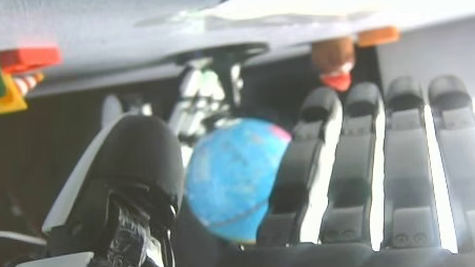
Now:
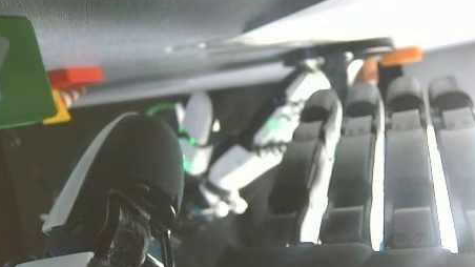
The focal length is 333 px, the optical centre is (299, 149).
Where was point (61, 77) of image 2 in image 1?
[12, 59]
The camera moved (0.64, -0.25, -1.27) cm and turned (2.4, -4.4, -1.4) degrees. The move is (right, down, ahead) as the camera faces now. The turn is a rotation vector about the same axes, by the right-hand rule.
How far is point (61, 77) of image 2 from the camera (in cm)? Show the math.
Same point in image 1: (12, 59)
Lens distortion: too large to triangulate
Depth by eye ≈ 24.8 cm
